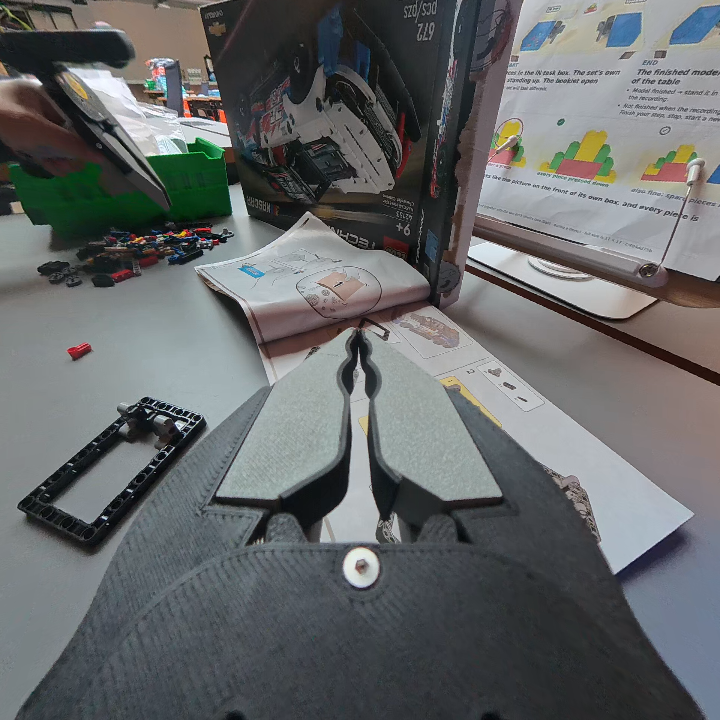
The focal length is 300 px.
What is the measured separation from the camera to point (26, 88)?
1.082ft

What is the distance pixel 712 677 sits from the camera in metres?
0.13

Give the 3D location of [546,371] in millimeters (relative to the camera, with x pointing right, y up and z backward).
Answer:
(166, -10, -268)

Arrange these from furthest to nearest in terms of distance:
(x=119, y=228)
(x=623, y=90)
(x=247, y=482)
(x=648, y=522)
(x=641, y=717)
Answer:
1. (x=119, y=228)
2. (x=623, y=90)
3. (x=648, y=522)
4. (x=247, y=482)
5. (x=641, y=717)

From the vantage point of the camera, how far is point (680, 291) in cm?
25.6

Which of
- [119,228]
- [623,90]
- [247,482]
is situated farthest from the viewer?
[119,228]

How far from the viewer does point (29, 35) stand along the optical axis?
0.995 feet

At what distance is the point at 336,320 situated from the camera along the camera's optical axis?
0.962 ft

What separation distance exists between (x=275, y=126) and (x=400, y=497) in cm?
51.5

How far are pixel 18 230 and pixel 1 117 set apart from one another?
0.26 meters

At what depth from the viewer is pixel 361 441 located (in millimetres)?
206

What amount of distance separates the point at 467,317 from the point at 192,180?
51.1 centimetres

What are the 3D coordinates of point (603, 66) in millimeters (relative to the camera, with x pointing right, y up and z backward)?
(229, 275, -283)

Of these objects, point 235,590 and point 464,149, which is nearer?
point 235,590

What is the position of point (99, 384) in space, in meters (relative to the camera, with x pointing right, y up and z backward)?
(-0.214, -0.020, -0.249)

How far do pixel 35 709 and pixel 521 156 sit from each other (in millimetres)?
451

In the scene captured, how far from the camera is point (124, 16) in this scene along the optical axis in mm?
4856

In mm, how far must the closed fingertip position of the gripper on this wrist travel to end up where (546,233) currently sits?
275

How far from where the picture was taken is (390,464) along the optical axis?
7.2 centimetres

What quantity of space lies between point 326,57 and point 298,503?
16.99 inches

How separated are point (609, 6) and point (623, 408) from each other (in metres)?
0.37

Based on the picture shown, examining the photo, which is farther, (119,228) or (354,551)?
(119,228)

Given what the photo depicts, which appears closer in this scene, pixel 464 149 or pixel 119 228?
pixel 464 149

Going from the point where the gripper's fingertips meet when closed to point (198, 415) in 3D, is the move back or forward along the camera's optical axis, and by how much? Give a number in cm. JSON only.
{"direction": "forward", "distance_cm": 6.6}

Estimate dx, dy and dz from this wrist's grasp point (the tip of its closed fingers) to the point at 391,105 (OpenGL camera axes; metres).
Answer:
(0.031, 0.235, -0.143)

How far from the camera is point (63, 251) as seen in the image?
443mm

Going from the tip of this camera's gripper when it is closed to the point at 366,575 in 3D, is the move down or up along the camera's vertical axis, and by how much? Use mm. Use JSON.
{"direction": "down", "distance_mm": 52}
